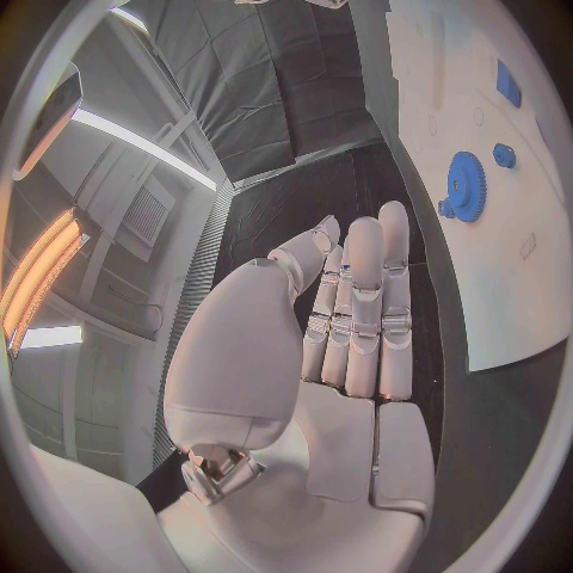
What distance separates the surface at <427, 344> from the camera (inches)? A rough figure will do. Roughly 19 in from the viewpoint.
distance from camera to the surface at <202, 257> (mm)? Maybe 1368 mm.
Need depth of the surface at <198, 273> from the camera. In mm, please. Around 1301 mm.
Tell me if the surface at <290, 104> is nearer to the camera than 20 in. nope
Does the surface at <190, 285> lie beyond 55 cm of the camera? yep
